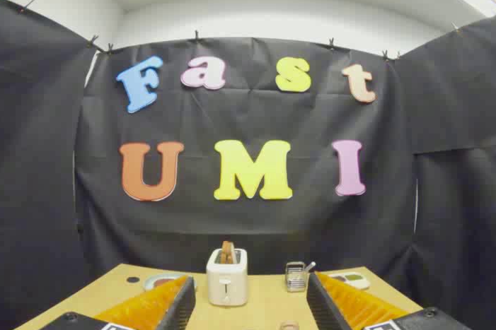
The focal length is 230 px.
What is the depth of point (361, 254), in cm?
103.7
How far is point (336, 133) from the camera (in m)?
1.057
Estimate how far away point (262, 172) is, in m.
1.020
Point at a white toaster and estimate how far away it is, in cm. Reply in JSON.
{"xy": [228, 276], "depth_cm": 60.2}
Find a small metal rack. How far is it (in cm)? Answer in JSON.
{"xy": [296, 276], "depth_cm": 71.8}
